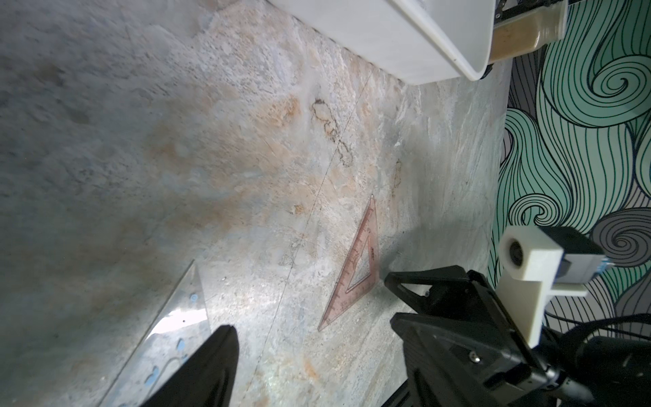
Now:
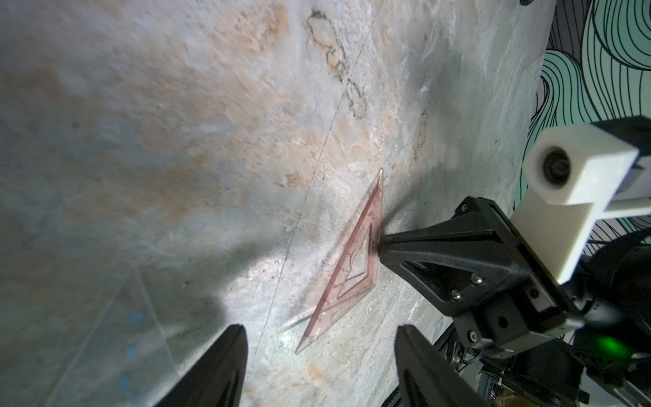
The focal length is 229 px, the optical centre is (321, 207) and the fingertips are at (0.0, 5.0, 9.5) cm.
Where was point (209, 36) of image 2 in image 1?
[253, 120]
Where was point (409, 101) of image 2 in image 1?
[386, 153]
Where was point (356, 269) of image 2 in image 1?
[345, 284]
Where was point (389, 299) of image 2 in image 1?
[374, 314]
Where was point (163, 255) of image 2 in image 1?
[214, 256]
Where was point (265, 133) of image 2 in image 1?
[282, 177]
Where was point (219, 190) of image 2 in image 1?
[251, 214]
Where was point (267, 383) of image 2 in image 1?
[272, 370]
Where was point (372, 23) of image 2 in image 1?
[356, 103]
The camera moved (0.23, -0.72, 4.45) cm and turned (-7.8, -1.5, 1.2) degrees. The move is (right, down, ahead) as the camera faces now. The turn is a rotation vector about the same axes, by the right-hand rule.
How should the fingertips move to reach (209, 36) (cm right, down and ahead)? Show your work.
In image 1: (253, 120)
Lens distortion: small
Corrected for the turn = (253, 120) rotated by (7.8, 1.5, -1.2) degrees = (253, 85)
Shift in y = 85 - 36 = 49 px
Pixels from centre = 85 - 207 = -122 px
Depth = (focal length × move down - pixels from centre × move ahead) / shift = (229 × (-0.72) - (-122) × 4.45) / 49 = (-164.88 - (-542.9)) / 49 = 378.02 / 49 = 7.7 cm
Right of the camera ≈ -3.8 cm
Down from the camera ≈ -5.4 cm
From the fingertips = (right, down, depth) - fingertips = (-3.8, -5.4, 7.7) - (0.0, 5.0, 9.5) = (-3.8, -10.4, -1.8) cm
Between the fingers? no
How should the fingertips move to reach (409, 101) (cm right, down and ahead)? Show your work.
In image 1: (386, 153)
Lens distortion: small, but non-square pixels can throw off triangulation
Estimated depth ≈ 17.1 cm
Right of the camera ≈ 6.6 cm
Down from the camera ≈ -7.4 cm
From the fingertips = (right, down, depth) - fingertips = (6.6, -7.4, 17.1) - (0.0, 5.0, 9.5) = (6.6, -12.4, 7.6) cm
Between the fingers? no
